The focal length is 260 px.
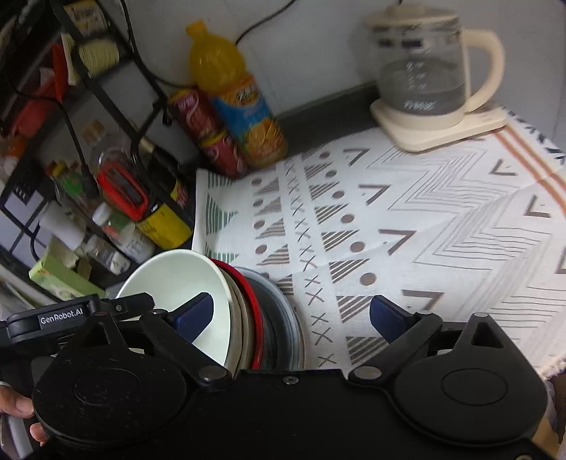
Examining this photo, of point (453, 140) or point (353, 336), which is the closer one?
point (353, 336)

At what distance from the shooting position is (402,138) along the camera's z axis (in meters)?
0.344

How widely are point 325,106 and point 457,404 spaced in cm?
49.6

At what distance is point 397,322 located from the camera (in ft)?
0.339

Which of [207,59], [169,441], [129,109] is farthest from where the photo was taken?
[129,109]

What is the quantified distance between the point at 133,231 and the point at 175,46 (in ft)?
1.073

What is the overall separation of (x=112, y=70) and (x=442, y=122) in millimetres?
488

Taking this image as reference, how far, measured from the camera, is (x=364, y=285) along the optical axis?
26.8 centimetres

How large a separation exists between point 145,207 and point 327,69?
38.7 centimetres

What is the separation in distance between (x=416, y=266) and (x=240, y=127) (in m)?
0.321

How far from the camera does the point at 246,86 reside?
34.3cm

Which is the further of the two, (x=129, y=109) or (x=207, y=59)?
(x=129, y=109)

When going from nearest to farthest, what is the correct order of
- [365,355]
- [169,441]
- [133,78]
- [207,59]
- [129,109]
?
1. [169,441]
2. [365,355]
3. [207,59]
4. [133,78]
5. [129,109]

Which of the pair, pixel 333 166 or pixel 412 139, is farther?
pixel 333 166

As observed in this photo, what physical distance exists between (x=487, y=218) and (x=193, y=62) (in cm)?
44.3

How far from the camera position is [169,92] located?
1.231ft

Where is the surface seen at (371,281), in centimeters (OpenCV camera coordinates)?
(8.6, 5.0, 26.7)

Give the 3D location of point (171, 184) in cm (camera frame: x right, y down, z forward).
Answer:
(-17.6, -7.3, 35.7)

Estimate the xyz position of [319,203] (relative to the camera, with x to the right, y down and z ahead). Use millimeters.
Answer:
(39, -42, 362)

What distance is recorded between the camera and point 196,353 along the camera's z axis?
6.4 cm

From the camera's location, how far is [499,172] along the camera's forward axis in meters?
0.271

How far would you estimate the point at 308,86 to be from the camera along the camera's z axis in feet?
1.423

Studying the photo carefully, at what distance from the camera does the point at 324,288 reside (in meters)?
0.284
